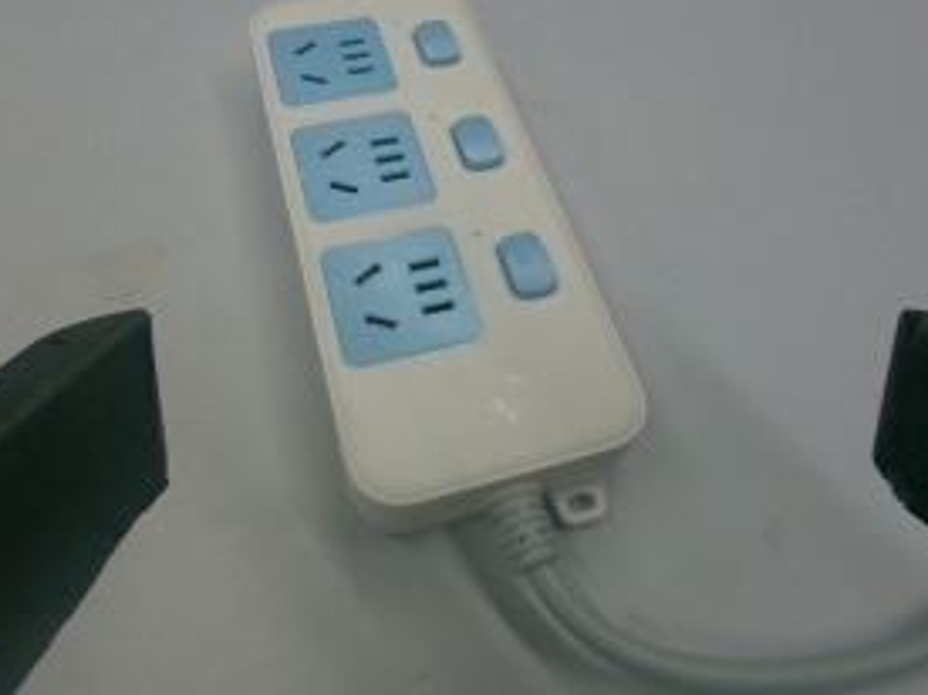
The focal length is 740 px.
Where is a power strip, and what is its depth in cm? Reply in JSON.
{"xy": [484, 386], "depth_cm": 16.7}
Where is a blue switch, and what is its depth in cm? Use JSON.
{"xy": [524, 258], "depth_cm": 18.3}
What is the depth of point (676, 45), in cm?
27.3
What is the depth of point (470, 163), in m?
0.199
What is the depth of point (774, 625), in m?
0.171
